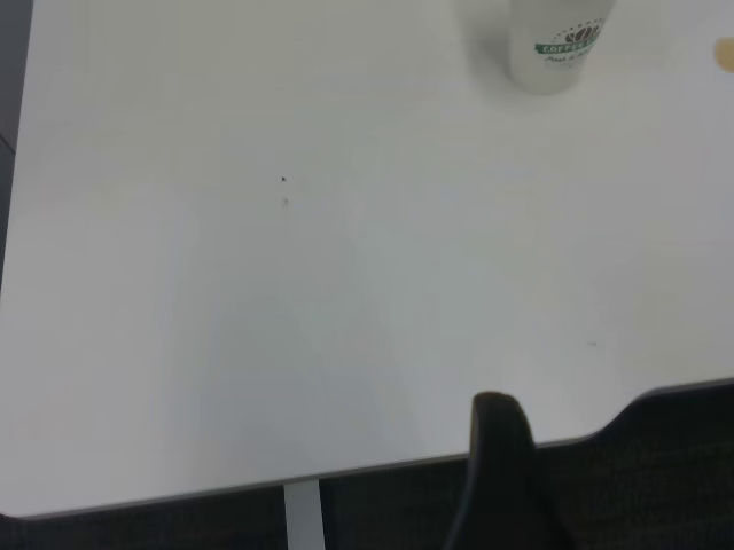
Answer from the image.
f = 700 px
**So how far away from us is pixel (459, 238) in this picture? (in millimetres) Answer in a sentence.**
The camera sees pixel (459, 238) at a depth of 529 millimetres.

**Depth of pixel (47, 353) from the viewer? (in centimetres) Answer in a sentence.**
In this image, the depth of pixel (47, 353) is roughly 50.6 centimetres.

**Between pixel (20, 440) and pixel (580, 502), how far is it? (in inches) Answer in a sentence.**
As the crow flies, pixel (580, 502) to pixel (20, 440) is 43.7 inches.

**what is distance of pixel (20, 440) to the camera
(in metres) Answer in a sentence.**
Pixel (20, 440) is at a depth of 0.479 metres.

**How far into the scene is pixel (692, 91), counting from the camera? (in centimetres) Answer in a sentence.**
Seen from the camera, pixel (692, 91) lies at a depth of 57.7 centimetres.

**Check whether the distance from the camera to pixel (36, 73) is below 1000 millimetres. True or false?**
True.

